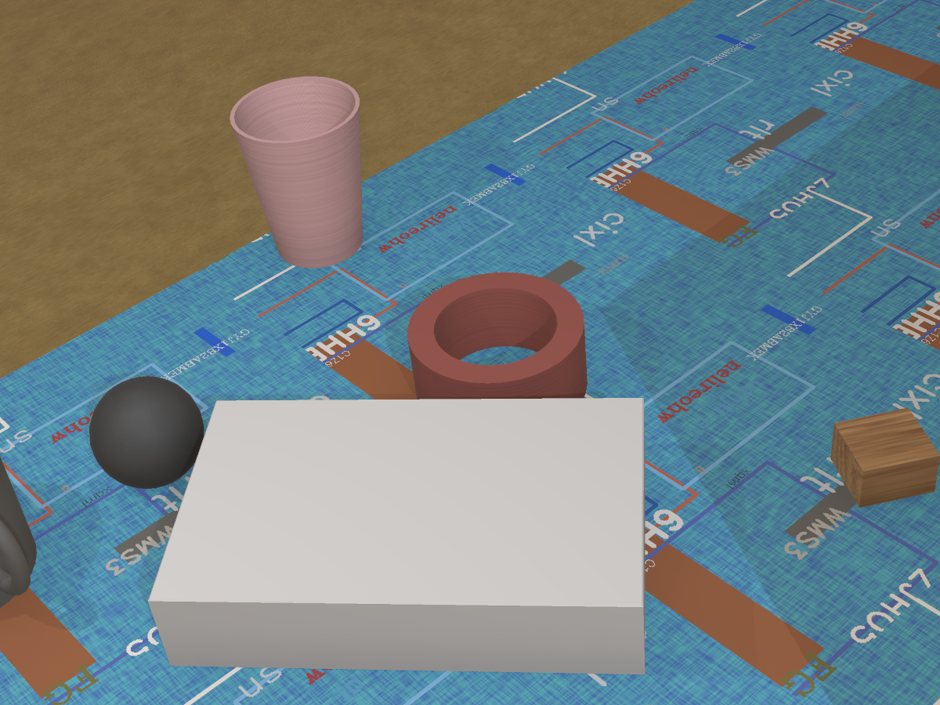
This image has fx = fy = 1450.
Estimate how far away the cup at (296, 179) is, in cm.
102.0
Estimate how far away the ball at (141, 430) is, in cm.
83.4
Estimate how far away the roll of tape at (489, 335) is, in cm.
88.5
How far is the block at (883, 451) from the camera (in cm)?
81.7
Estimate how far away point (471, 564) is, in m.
0.73
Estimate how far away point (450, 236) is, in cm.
105.1
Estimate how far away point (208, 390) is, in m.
0.94
